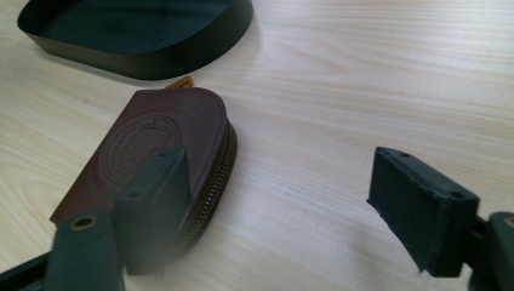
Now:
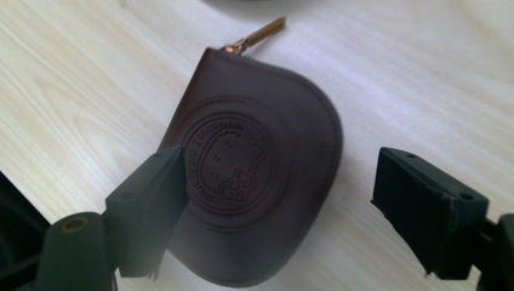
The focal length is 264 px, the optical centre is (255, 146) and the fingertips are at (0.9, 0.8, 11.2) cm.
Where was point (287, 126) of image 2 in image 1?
[188, 114]
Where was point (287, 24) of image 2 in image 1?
[194, 82]
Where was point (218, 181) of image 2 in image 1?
[134, 162]
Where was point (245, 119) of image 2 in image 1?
[158, 117]
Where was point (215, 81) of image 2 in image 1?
[139, 105]
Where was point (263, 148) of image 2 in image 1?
[170, 131]
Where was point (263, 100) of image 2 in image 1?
[171, 104]
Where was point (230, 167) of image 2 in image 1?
[144, 150]
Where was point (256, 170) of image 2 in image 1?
[164, 145]
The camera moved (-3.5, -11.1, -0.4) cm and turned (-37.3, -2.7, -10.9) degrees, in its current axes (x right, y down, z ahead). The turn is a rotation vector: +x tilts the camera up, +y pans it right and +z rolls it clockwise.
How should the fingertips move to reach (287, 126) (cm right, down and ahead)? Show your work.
Match in image 1: (188, 114)
Lens distortion: small
Corrected for the turn = (188, 114) rotated by (37.3, 2.7, 10.9) degrees = (208, -126)
Parallax in y = -126 - 126 = -252 px
Pixels from centre = -126 - 146 = -272 px
Depth = (focal length · move down - pixels from centre · move ahead) / parallax = (264 · (-11.1) - (-272) · (-0.4)) / (-252) = (-2930.4 - 108.8) / (-252) = -3039.2 / (-252) = 12.1 cm
Right of the camera = (x - centre x) · depth / focal length = (287 - 255) · 12.1 / 264 = 1.5 cm
Down from the camera = (y - centre y) · depth / focal length = (126 - 146) · 12.1 / 264 = -0.9 cm
Offset = (right, down, depth) - fingertips = (1.5, -0.9, 12.1) - (0.9, 0.8, 11.2) = (0.6, -1.7, 0.9) cm
Between the fingers? maybe
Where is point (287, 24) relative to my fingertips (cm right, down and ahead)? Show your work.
Match in image 1: (194, 82)
Lens distortion: small
Corrected for the turn = (194, 82) rotated by (37.3, 2.7, 10.9) degrees = (220, -194)
Parallax in y = -194 - 24 = -218 px
Pixels from centre = -194 - 146 = -340 px
Depth = (focal length · move down - pixels from centre · move ahead) / parallax = (264 · (-11.1) - (-340) · (-0.4)) / (-218) = (-2930.4 - 136) / (-218) = -3066.4 / (-218) = 14.1 cm
Right of the camera = (x - centre x) · depth / focal length = (287 - 255) · 14.1 / 264 = 1.7 cm
Down from the camera = (y - centre y) · depth / focal length = (24 - 146) · 14.1 / 264 = -6.5 cm
Offset = (right, down, depth) - fingertips = (1.7, -6.5, 14.1) - (0.9, 0.8, 11.2) = (0.8, -7.3, 2.9) cm
Between the fingers? no
